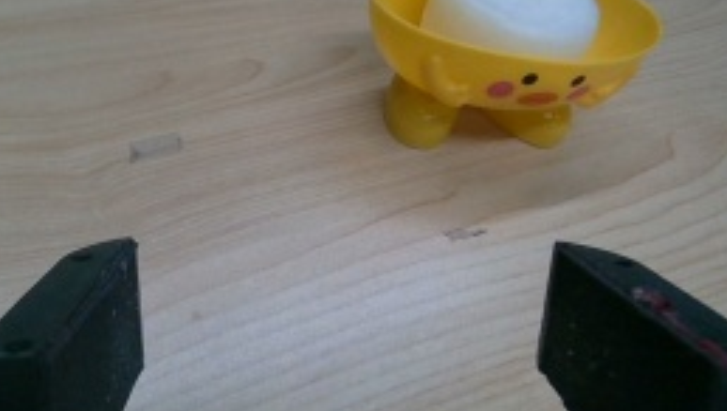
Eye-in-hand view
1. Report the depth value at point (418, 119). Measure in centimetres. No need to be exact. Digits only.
27
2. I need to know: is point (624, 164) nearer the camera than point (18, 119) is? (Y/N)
N
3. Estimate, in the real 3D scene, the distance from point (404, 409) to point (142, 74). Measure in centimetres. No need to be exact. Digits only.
17
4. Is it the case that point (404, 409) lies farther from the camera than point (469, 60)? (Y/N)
N
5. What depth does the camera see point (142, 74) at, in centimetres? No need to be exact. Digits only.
25
